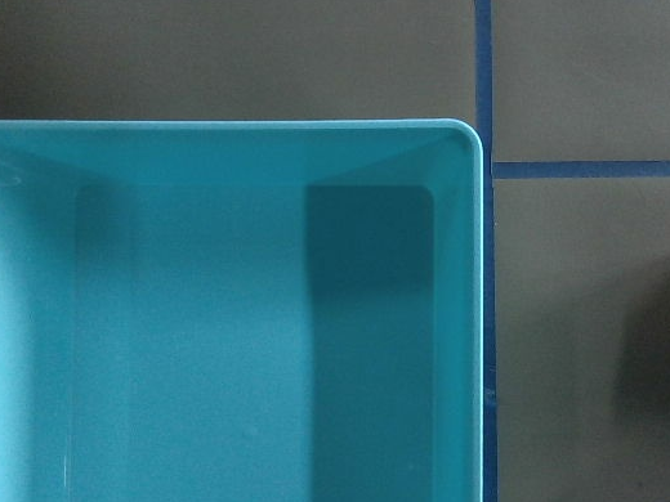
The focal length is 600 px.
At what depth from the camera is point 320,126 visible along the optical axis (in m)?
0.270

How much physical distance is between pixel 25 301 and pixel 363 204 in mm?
199

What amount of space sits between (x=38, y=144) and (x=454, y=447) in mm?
256

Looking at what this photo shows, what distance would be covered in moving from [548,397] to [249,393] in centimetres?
17.9

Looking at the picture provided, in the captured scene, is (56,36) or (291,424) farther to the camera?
(56,36)

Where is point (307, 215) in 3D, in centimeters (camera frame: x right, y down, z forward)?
(-1.7, -2.1, 36.7)

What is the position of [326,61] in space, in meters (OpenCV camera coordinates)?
(-0.005, -0.117, 0.374)

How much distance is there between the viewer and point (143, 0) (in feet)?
1.260

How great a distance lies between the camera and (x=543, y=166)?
14.21 inches

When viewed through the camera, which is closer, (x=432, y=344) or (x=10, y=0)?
(x=432, y=344)

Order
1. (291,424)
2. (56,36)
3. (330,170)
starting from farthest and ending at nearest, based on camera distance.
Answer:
(56,36) → (291,424) → (330,170)

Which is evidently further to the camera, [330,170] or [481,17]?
[481,17]

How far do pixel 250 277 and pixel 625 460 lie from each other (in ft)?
0.818

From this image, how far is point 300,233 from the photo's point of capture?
36.6 centimetres

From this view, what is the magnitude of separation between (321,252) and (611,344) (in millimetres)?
182

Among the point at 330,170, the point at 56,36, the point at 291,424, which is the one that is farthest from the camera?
the point at 56,36

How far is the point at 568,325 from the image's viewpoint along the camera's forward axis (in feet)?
1.159

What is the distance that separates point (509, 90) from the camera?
14.39 inches

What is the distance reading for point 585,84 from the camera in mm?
363

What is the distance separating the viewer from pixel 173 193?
37.2 cm

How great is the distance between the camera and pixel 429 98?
0.368 meters

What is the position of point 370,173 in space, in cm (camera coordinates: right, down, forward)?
(2.0, -4.4, 34.1)

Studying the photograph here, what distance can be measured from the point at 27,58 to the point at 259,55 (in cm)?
14.6
